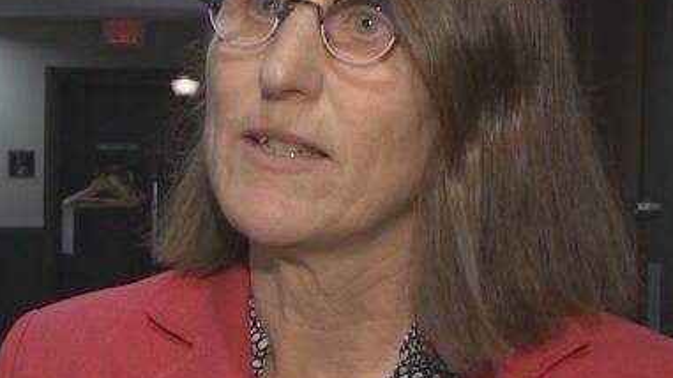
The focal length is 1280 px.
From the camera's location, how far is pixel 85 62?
917cm

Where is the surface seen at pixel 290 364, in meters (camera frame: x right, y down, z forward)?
(-0.04, 0.14, 1.06)

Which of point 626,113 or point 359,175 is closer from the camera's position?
point 359,175

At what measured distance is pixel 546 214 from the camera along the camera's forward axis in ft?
3.34

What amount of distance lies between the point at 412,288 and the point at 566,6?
8.29 feet

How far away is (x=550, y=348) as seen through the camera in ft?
3.32

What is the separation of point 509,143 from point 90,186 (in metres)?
8.67

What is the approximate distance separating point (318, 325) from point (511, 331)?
0.50ft

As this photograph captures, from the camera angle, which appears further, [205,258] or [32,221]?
[32,221]

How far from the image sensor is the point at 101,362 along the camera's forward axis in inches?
40.4

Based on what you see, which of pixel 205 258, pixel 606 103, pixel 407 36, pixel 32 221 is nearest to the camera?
pixel 407 36

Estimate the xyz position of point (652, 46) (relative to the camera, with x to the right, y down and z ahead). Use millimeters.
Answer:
(811, -366, 3350)

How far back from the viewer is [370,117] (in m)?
0.93

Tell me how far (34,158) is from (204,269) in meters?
8.23

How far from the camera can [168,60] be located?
30.1 feet

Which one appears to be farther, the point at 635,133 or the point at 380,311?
the point at 635,133

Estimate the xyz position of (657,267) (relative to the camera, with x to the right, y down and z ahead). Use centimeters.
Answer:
(75, 18, 308)

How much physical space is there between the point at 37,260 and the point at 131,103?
1399 mm

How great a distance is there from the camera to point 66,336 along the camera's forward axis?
1052mm

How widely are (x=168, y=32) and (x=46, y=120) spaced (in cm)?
108

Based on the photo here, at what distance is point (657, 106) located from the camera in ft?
10.8

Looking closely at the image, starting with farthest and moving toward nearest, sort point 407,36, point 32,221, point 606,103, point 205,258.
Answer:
1. point 32,221
2. point 606,103
3. point 205,258
4. point 407,36

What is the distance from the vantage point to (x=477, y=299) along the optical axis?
98 cm
